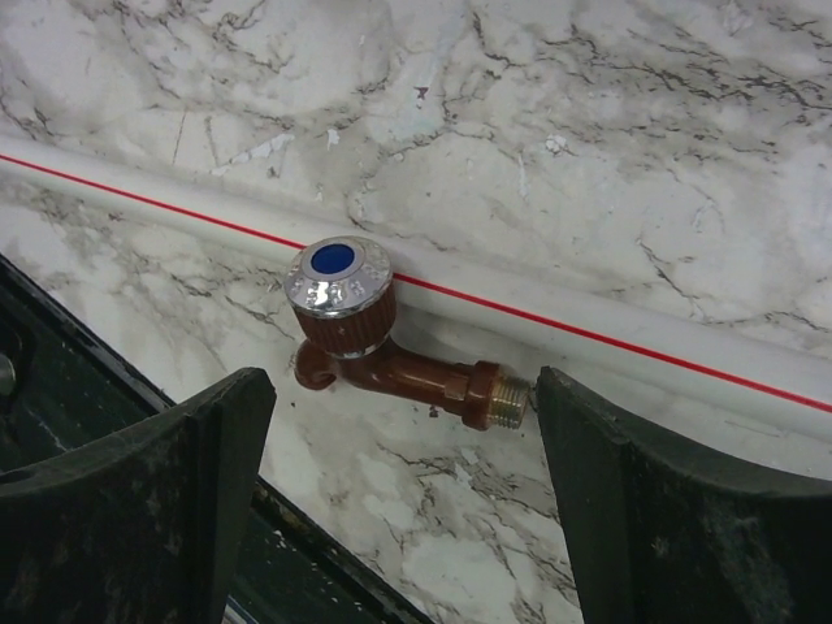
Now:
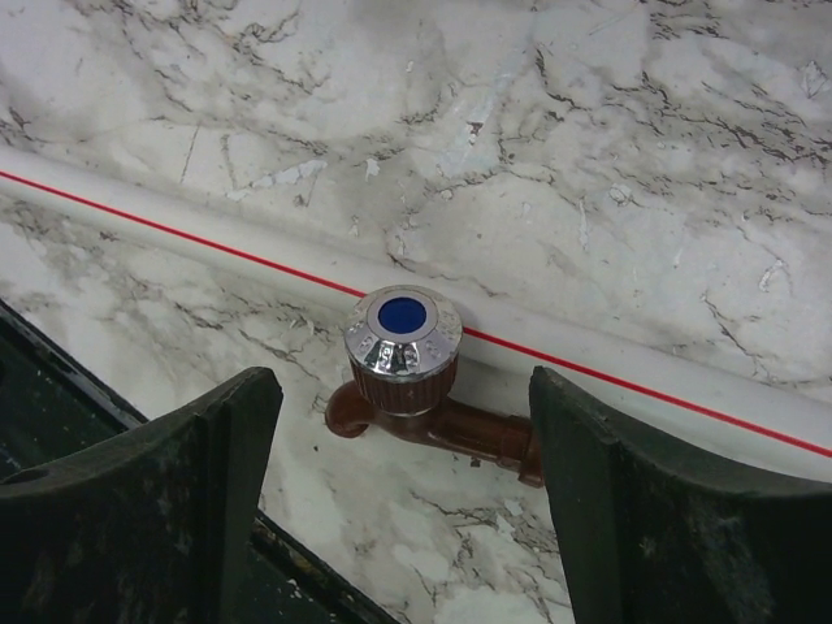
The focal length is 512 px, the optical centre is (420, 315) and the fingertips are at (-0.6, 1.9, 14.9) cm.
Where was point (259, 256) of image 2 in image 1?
[233, 223]
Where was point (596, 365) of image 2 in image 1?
[525, 307]
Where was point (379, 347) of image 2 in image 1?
[308, 287]
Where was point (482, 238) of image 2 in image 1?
[431, 196]
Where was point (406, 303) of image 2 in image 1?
[338, 249]
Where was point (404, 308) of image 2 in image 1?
[336, 253]
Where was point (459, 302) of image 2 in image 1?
[405, 255]
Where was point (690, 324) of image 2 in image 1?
[627, 268]
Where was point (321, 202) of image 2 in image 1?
[290, 172]
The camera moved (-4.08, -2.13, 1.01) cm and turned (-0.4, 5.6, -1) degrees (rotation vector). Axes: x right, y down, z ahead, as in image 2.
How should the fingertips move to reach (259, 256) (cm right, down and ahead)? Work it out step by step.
Match in image 1: (233, 223)
Lens distortion: small
With the camera's turn undone = (233, 223) rotated by (0.4, -5.6, 1) degrees = (175, 212)
Disparity in x = 175 - 259 = -84 px
Pixels from centre = 175 - 420 = -245 px
Depth = (focal length * move right - pixels from centre * move ahead) / disparity = (512 * (-4.08) - (-245) * 1.01) / (-84) = (-2088.96 - (-247.45)) / (-84) = -1841.51 / (-84) = 21.9 cm
Right of the camera = (x - centre x) * depth / focal length = (259 - 420) * 21.9 / 512 = -6.9 cm
Down from the camera = (y - centre y) * depth / focal length = (256 - 315) * 21.9 / 512 = -2.5 cm
From the fingertips = (right, down, depth) - fingertips = (-6.9, -2.5, 21.9) - (-0.6, 1.9, 14.9) = (-6.3, -4.4, 7.0) cm
If I closed now, would that point be between the fingertips? no
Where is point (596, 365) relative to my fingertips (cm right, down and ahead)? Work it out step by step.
Match in image 1: (525, 307)
Lens distortion: small
With the camera's turn undone = (525, 307) rotated by (0.4, -5.6, 1) degrees = (474, 305)
Disparity in x = 474 - 596 = -122 px
Pixels from centre = 474 - 420 = 54 px
Depth = (focal length * move right - pixels from centre * move ahead) / disparity = (512 * (-4.08) - 54 * 1.01) / (-122) = (-2088.96 - 54.54) / (-122) = -2143.5 / (-122) = 17.6 cm
Right of the camera = (x - centre x) * depth / focal length = (596 - 420) * 17.6 / 512 = 6.1 cm
Down from the camera = (y - centre y) * depth / focal length = (365 - 315) * 17.6 / 512 = 1.7 cm
From the fingertips = (right, down, depth) - fingertips = (6.1, 1.7, 17.6) - (-0.6, 1.9, 14.9) = (6.7, -0.2, 2.7) cm
If I closed now, would that point be between the fingertips? no
